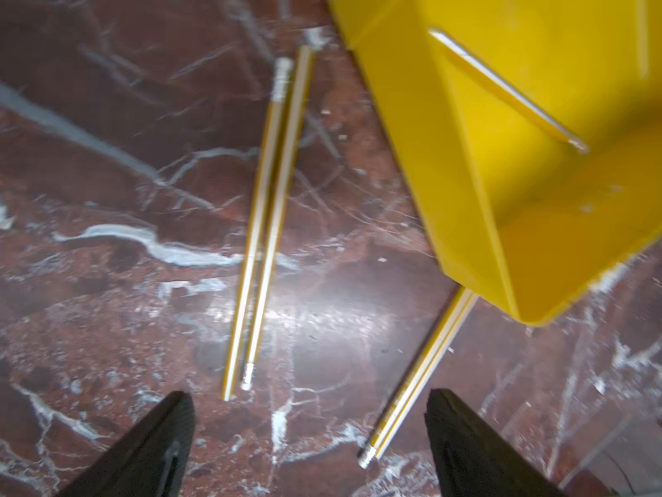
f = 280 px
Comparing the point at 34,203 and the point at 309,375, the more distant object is the point at 309,375.
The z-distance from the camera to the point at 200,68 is 5 in.
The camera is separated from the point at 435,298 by 8 in.
